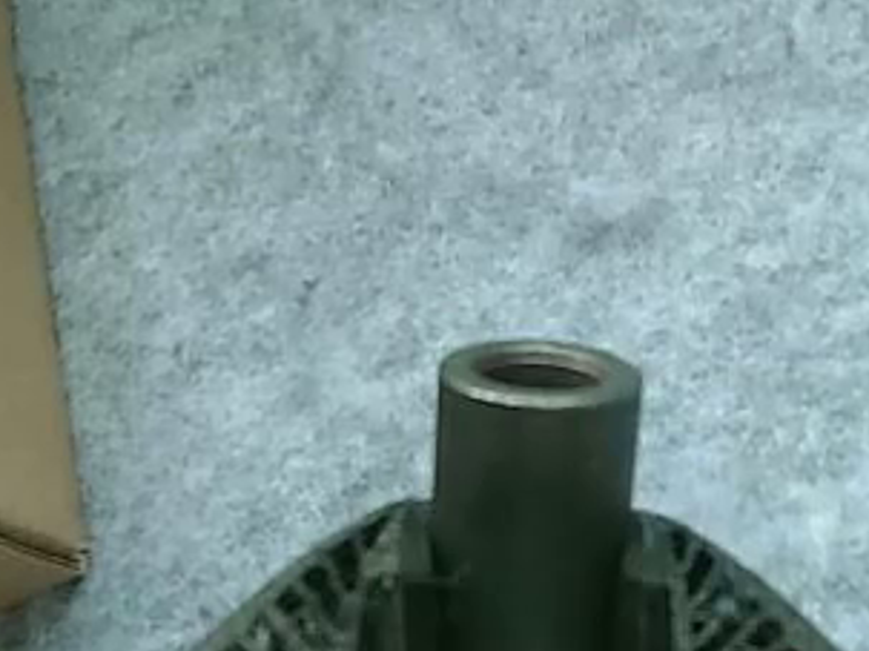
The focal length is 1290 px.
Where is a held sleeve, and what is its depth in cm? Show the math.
Pixel: (537, 466)
Opposite edges: (435, 548), (627, 557)
Size in pixels = √((627 − 435)² + (557 − 548)²) = 192 px
True size ≈ 1.7 cm
Distance = focal length × true size ÷ size in pixels = 1290 × 1.7 ÷ 192 = 11.4 cm
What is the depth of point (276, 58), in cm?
24.2
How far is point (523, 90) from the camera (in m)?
0.22
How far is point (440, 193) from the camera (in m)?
0.22
